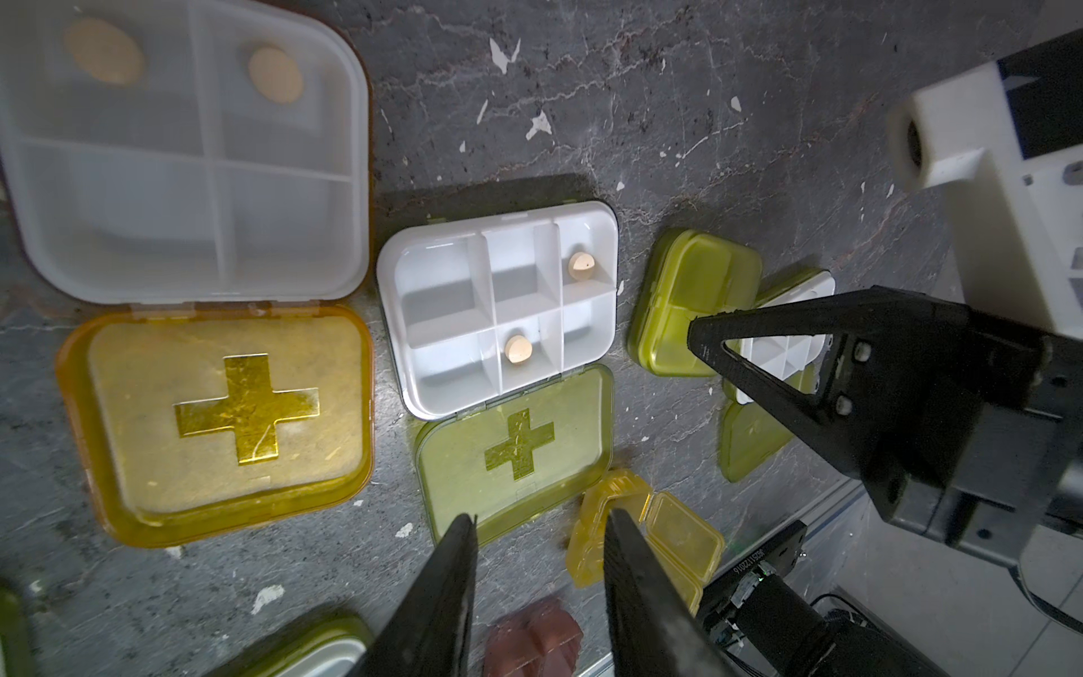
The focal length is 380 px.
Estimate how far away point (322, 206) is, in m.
0.112
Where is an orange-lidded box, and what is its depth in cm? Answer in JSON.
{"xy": [223, 416], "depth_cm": 11.6}
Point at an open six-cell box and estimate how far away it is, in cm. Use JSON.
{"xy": [498, 305], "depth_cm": 13.8}
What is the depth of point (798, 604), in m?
0.349
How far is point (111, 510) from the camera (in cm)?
10.8
